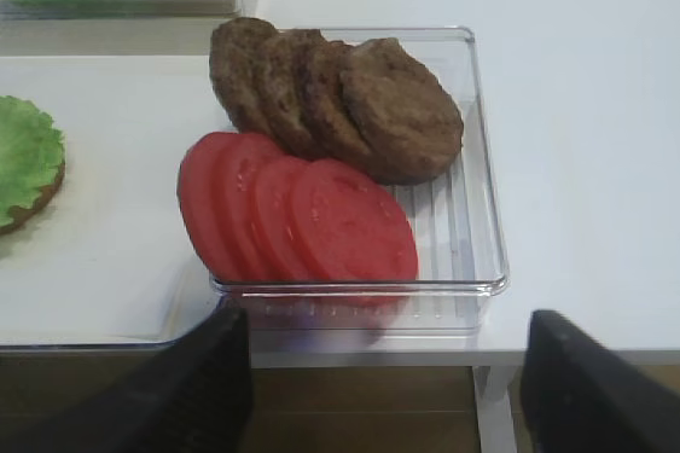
(1) To push the ruffled green lettuce round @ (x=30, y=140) aside, should the gripper travel along the right or left part of the frame?
Solution: Left
(2) To turn away from the ruffled green lettuce round, should the wrist camera pan left or right?
Solution: Right
